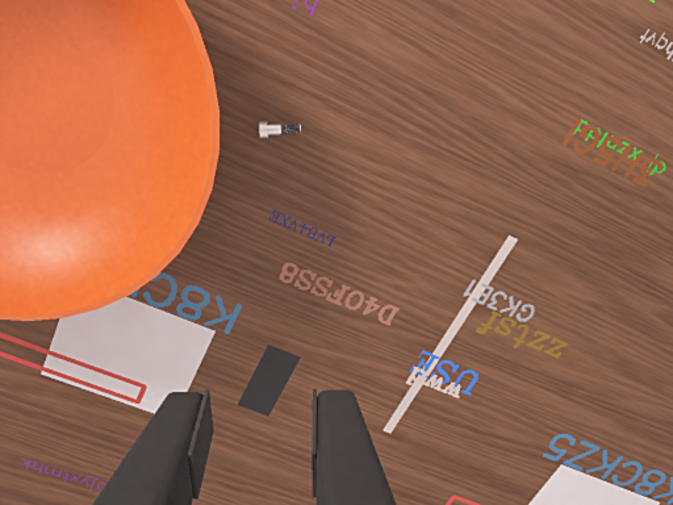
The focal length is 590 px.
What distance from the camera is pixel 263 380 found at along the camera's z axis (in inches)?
13.90

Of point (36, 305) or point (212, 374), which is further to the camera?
point (212, 374)

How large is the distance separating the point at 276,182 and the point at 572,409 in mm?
231

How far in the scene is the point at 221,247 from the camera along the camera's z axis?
1.041ft

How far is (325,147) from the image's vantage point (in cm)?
29.6

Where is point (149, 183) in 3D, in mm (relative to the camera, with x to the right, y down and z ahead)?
(-91, -34, 288)

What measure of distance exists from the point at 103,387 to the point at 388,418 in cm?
17.3

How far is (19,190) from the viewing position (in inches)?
11.65

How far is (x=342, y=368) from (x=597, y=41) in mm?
219

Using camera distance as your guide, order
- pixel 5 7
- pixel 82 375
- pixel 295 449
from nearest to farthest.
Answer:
pixel 5 7
pixel 82 375
pixel 295 449

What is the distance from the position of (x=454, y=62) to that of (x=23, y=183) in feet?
0.72

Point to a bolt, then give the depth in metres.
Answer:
(278,129), 0.286 metres

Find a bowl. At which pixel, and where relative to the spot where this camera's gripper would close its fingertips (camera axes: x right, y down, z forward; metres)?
(99,149), offset (-0.104, -0.076, 0.192)

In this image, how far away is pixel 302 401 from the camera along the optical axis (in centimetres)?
36.0

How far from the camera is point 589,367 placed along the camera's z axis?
0.35 meters

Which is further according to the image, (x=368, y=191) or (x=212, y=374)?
(x=212, y=374)

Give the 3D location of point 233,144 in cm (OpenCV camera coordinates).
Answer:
(-5.1, -5.4, 29.4)

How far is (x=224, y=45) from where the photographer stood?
275 millimetres

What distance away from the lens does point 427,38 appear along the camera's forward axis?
0.907ft
